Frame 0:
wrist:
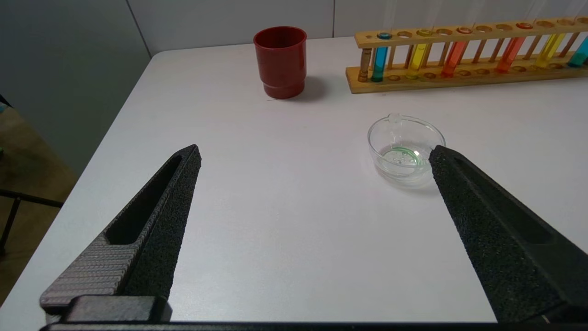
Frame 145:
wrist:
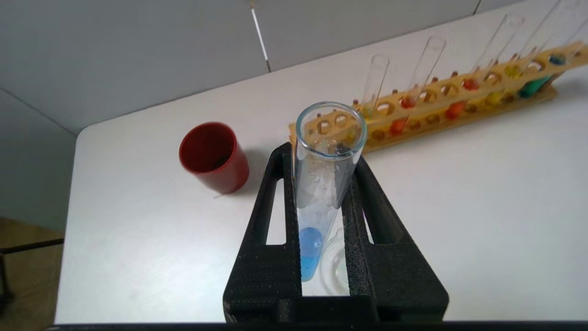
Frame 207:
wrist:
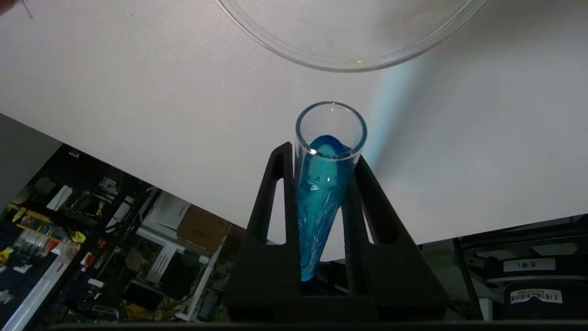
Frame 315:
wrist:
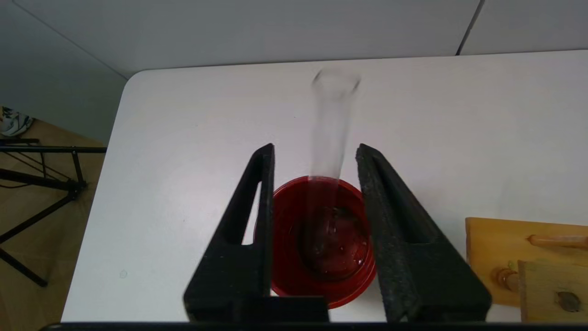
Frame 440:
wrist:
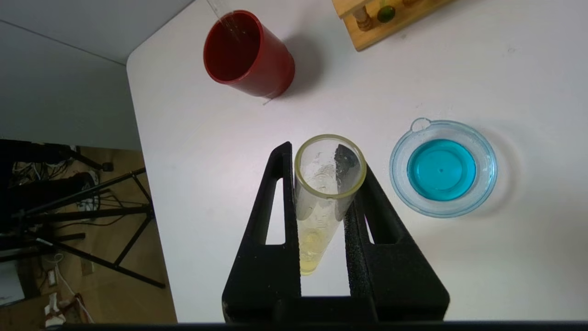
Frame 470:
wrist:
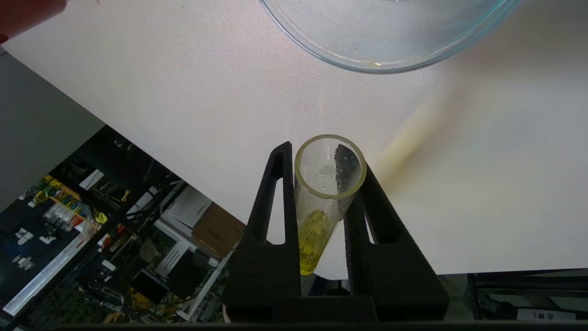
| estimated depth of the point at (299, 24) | 115 mm |
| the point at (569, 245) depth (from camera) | 174 mm |
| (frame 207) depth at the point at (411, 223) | 268 mm |
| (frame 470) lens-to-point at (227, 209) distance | 454 mm |
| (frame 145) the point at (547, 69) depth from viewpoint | 386 mm |
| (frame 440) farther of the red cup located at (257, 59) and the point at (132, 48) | the point at (132, 48) |
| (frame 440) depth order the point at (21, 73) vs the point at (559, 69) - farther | the point at (21, 73) |
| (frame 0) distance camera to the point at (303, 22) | 619 mm |
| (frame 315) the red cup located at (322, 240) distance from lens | 270 mm |
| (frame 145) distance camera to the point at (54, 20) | 393 mm |
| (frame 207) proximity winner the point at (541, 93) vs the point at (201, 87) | the point at (541, 93) |
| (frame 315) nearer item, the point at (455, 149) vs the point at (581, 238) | the point at (581, 238) |
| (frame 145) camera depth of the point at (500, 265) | 369 mm |
